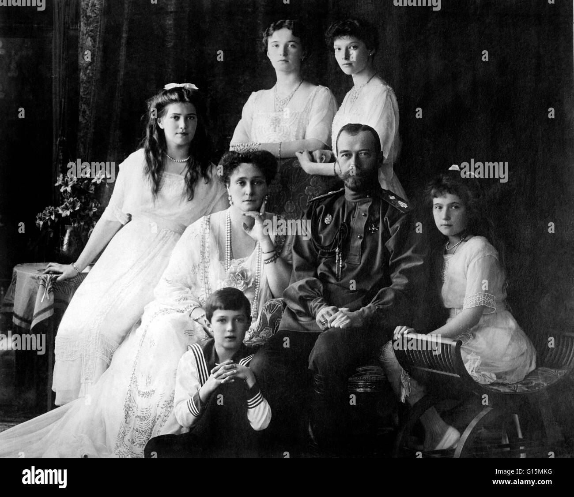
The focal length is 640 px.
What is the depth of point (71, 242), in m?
4.801
